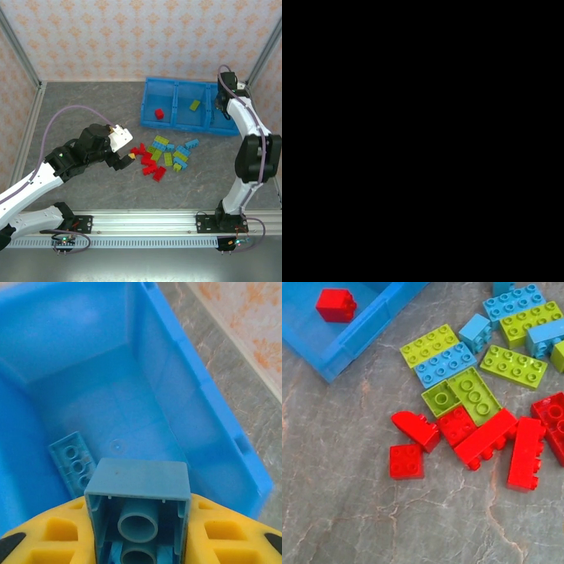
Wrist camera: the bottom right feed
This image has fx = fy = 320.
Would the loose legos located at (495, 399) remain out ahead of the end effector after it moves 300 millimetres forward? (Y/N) N
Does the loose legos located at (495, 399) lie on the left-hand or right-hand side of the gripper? From what I can see, right.
